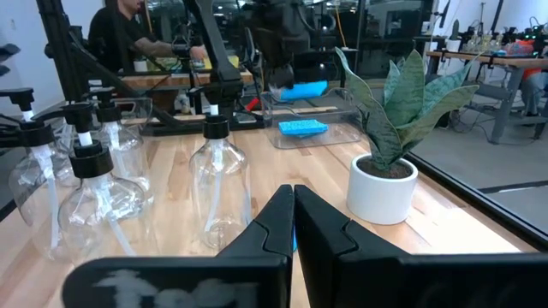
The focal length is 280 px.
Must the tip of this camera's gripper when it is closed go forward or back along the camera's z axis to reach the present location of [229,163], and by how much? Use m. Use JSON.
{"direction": "forward", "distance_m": 0.216}

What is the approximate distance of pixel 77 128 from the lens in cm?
22.4

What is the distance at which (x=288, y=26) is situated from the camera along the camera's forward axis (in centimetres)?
51.4

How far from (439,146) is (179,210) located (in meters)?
2.973

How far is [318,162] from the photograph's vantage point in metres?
0.589

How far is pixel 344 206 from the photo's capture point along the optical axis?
17.43 inches

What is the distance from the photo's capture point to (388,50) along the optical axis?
14.980ft

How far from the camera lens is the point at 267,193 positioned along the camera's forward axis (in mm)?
481

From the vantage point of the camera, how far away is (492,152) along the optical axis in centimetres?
263.6

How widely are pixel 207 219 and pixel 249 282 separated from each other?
31.4 cm

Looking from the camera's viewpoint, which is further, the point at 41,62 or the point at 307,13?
the point at 41,62

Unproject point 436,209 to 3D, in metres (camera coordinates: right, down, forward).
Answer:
(0.254, 0.086, 0.430)

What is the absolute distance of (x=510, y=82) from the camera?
2.634m

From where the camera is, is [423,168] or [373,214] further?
[423,168]

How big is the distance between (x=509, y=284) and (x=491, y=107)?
3936 mm

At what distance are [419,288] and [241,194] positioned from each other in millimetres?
315

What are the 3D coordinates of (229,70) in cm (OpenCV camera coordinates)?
(-10.9, -21.1, 70.3)

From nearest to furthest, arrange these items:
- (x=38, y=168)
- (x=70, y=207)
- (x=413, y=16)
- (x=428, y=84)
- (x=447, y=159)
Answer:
(x=70, y=207) → (x=38, y=168) → (x=428, y=84) → (x=447, y=159) → (x=413, y=16)

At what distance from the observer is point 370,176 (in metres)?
0.386

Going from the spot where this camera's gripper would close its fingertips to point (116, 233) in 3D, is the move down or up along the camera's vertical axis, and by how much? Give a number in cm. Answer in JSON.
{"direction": "down", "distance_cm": 5.1}

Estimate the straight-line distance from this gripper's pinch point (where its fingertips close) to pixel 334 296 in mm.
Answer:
47

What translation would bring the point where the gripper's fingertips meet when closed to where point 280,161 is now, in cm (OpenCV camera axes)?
(0.5, -0.3, 48.6)

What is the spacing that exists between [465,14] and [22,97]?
444.6cm

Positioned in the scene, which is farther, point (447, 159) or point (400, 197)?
point (447, 159)

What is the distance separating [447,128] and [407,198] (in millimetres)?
3428

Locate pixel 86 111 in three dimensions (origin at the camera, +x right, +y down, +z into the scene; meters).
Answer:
(-0.151, -0.034, 0.223)

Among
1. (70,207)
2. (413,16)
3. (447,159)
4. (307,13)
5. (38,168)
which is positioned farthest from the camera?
(413,16)
